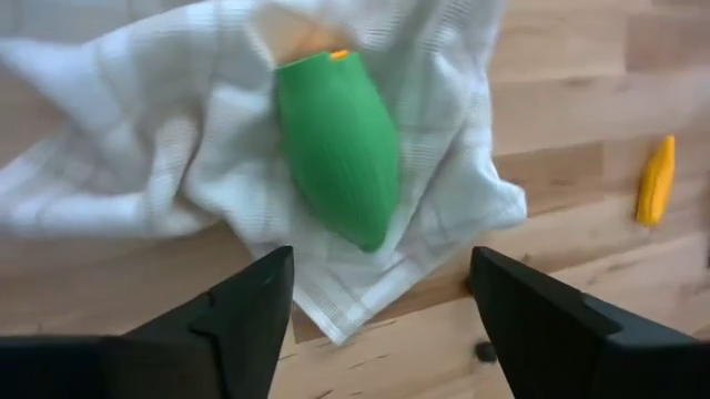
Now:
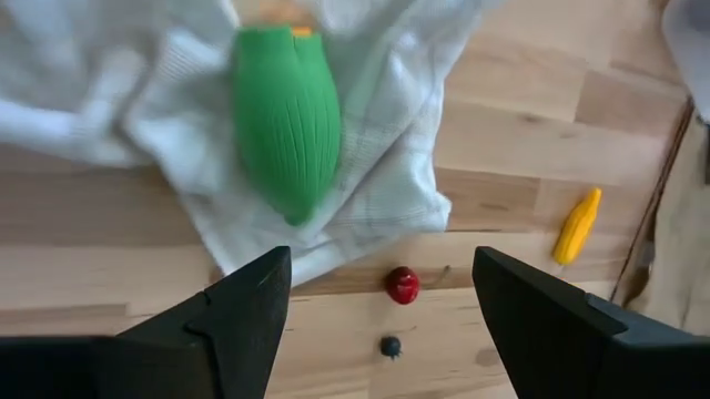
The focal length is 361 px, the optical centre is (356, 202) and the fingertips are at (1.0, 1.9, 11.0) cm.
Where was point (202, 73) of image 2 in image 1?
[251, 121]
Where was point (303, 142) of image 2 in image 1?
[360, 165]
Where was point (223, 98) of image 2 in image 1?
[275, 140]
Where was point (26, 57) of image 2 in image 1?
[88, 149]
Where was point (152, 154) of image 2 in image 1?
[218, 213]
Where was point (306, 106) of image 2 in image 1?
[357, 128]
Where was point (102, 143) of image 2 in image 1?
[171, 214]
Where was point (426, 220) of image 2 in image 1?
[504, 214]
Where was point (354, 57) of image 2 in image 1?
[395, 65]
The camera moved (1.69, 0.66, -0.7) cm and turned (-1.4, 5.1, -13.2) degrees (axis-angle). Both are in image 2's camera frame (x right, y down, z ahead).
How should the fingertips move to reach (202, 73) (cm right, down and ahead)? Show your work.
In image 1: (251, 121)
Lens distortion: small
Corrected for the turn = (251, 121) rotated by (1.4, -5.1, 13.2) degrees = (238, 83)
Disparity in x = 238 − 202 = 36 px
Pixels from centre = 238 − 356 = -118 px
Depth = (focal length × move right − pixels from centre × move ahead) / disparity = (361 × 1.69 − (-118) × (-0.7)) / 36 = (610.09 − 82.6) / 36 = 527.49 / 36 = 14.7 cm
Right of the camera = (x − centre x) × depth / focal length = (202 − 356) × 14.7 / 361 = -6.3 cm
Down from the camera = (y − centre y) × depth / focal length = (73 − 202) × 14.7 / 361 = -5.3 cm
Offset = (right, down, depth) − fingertips = (-6.3, -5.3, 14.7) − (1.0, 1.9, 11.0) = (-7.3, -7.2, 3.7) cm
Would closing now pinch that exact spot? no
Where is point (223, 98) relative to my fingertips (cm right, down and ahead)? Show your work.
In image 1: (275, 140)
Lens distortion: small
Corrected for the turn = (275, 140) rotated by (1.4, -5.1, 13.2) degrees = (258, 108)
Disparity in x = 258 − 223 = 35 px
Pixels from centre = 258 − 356 = -98 px
Depth = (focal length × move right − pixels from centre × move ahead) / disparity = (361 × 1.69 − (-98) × (-0.7)) / 35 = (610.09 − 68.6) / 35 = 541.49 / 35 = 15.5 cm
Right of the camera = (x − centre x) × depth / focal length = (223 − 356) × 15.5 / 361 = -5.7 cm
Down from the camera = (y − centre y) × depth / focal length = (98 − 202) × 15.5 / 361 = -4.5 cm
Offset = (right, down, depth) − fingertips = (-5.7, -4.5, 15.5) − (1.0, 1.9, 11.0) = (-6.7, -6.4, 4.5) cm
Would closing now pinch that exact spot? no
